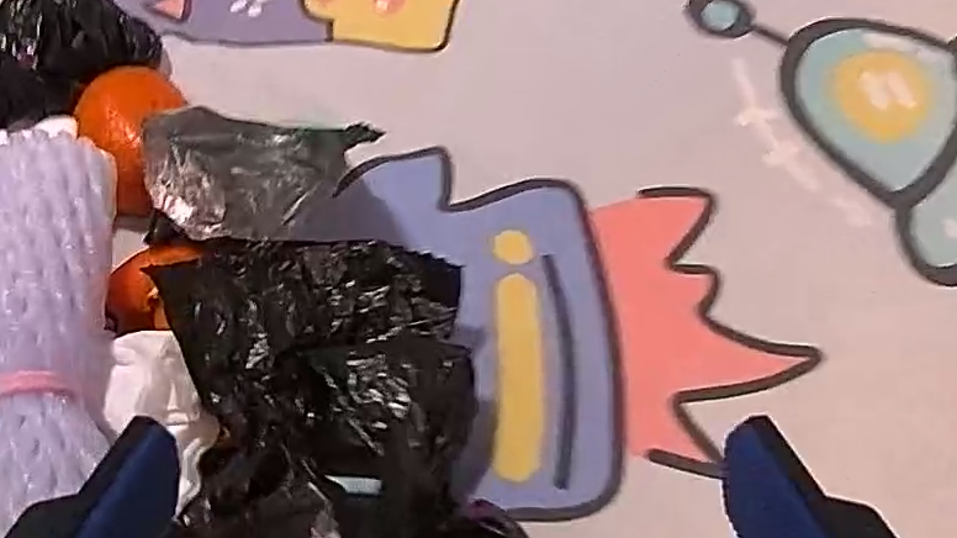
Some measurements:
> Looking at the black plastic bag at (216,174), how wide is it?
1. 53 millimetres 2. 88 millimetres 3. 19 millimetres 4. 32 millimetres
4.
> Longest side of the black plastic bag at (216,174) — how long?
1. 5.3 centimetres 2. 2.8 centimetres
1.
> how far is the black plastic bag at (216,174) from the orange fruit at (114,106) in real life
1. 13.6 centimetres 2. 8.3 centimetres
2.
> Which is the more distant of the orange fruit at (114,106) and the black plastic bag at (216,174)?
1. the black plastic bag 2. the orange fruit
2.
